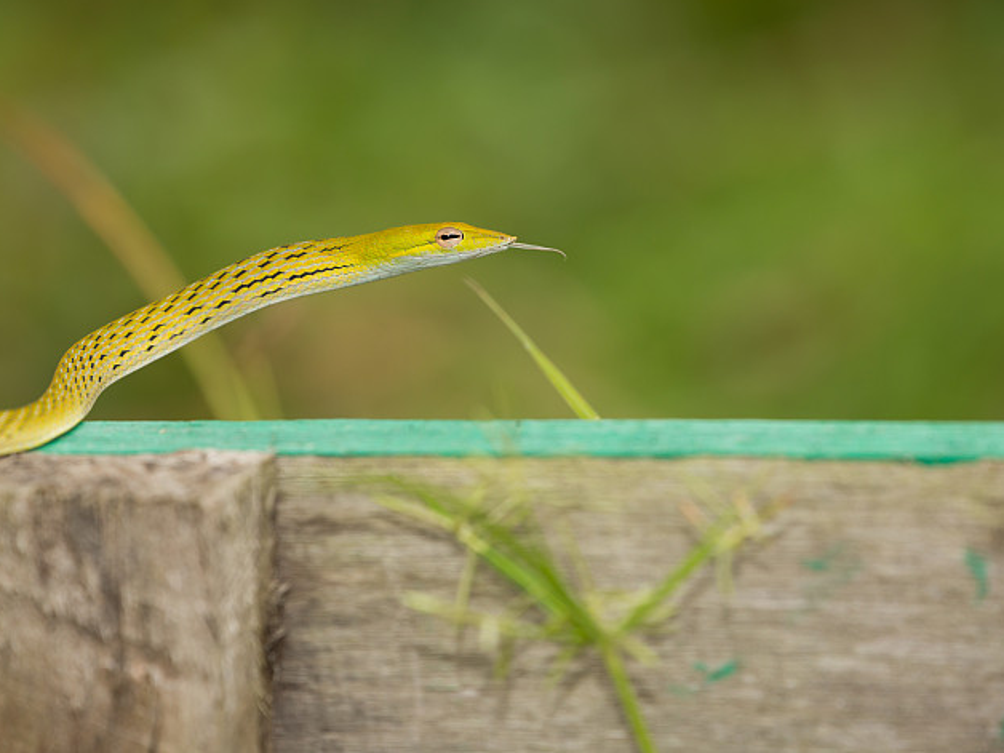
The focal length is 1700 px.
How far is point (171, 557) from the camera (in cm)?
29.5
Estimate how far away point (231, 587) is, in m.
0.296
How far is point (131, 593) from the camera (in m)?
0.296
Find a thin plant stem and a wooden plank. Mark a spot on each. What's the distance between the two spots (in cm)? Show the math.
Thin plant stem: pixel (539, 357), depth ≈ 33.9 cm
Wooden plank: pixel (98, 605), depth ≈ 29.7 cm
Gap across the image ≈ 9.0 cm
Depth gap = 33.9 - 29.7 = 4.2 cm
Total distance = sqrt(gap across the image^2 + depth gap^2) = sqrt(9.0^2 + 4.2^2) = 9.9 cm
